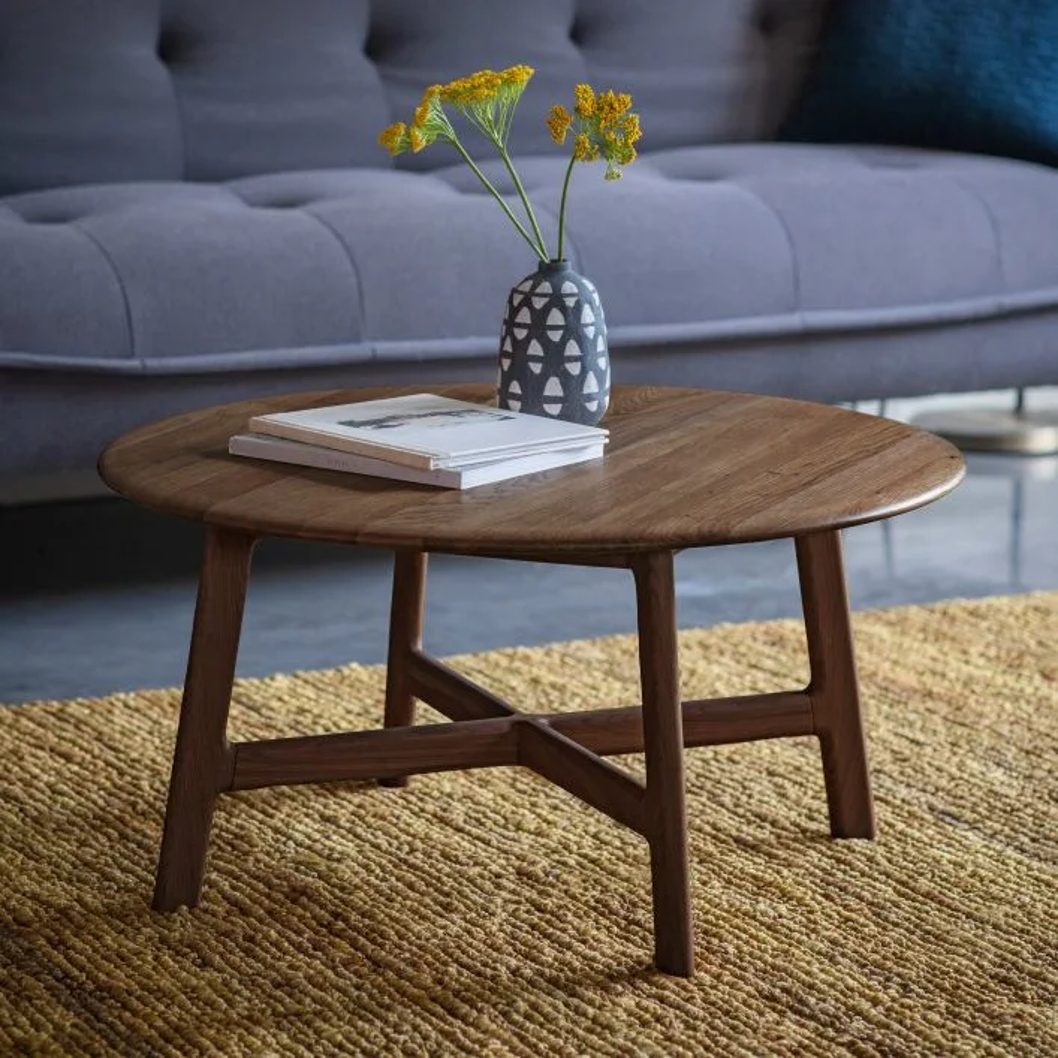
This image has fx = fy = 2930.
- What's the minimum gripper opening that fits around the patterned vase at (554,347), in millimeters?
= 101
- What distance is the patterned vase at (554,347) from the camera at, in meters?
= 2.803
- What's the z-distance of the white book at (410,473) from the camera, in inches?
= 101.3
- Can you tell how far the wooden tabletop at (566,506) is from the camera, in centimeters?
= 249.5
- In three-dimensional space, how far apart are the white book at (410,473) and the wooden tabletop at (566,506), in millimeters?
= 159
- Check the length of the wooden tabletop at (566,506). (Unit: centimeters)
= 74.5
